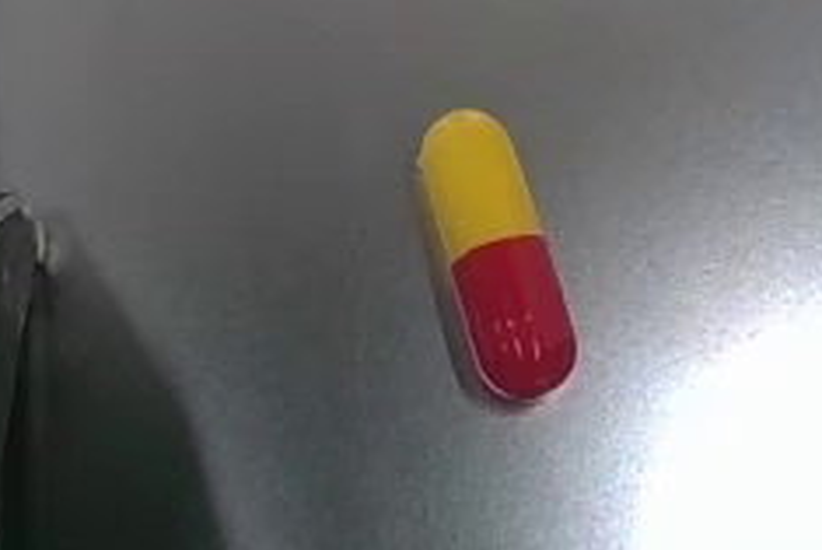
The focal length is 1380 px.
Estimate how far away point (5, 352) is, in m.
0.087
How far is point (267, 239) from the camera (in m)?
0.104
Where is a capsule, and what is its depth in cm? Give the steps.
Location: (491, 246)
Opposite edges: (451, 112), (540, 397)
Size in pixels = sqrt((540 - 451)**2 + (397 - 112)**2) = 299 px
Physical size ~ 2.2 cm
Distance = focal length * physical size / size in pixels = 1380 * 2.2 / 299 = 10.2 cm
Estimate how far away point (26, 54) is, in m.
0.110
